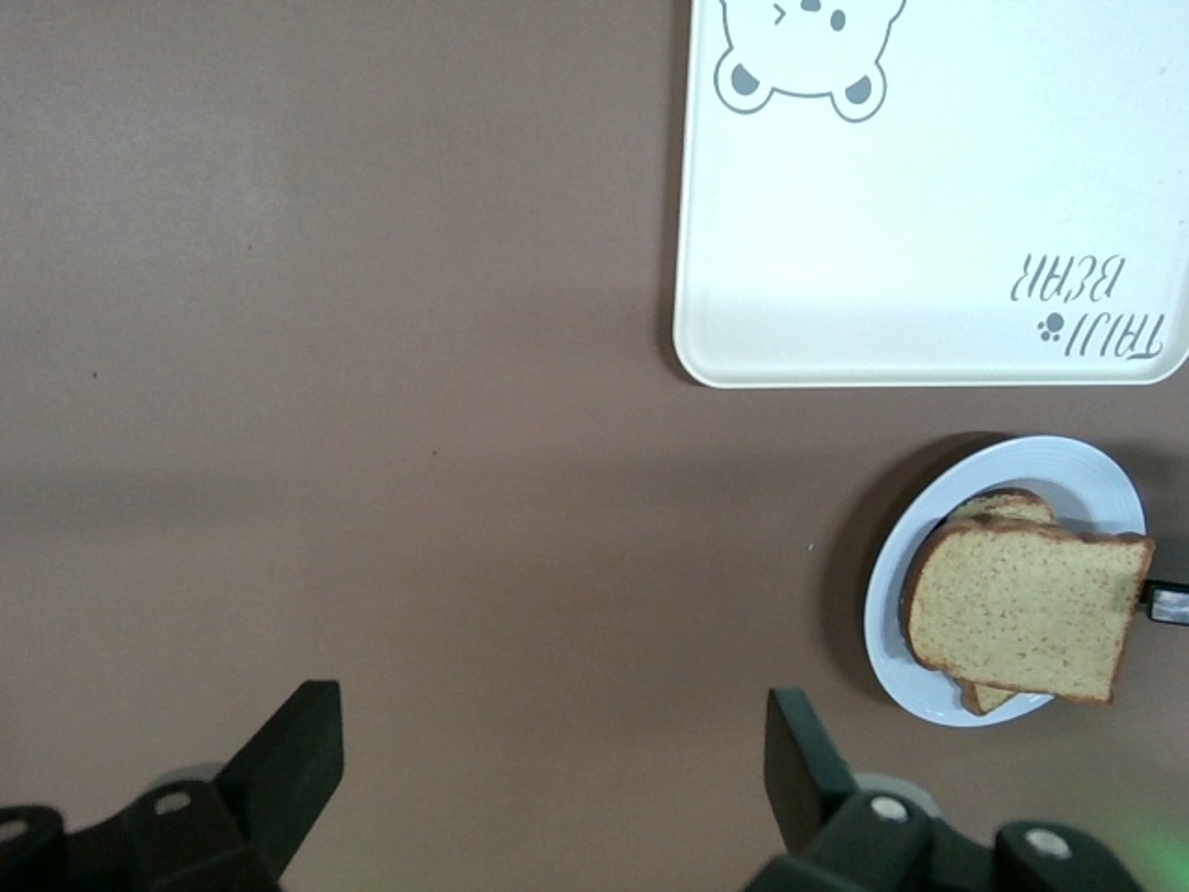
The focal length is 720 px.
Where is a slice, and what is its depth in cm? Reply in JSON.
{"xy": [1017, 604], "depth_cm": 45.8}
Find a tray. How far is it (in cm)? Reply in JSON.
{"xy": [935, 190], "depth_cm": 43.5}
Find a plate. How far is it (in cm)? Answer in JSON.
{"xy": [1091, 493], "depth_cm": 48.9}
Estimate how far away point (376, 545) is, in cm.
42.9
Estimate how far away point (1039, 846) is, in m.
0.10
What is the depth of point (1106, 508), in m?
0.49
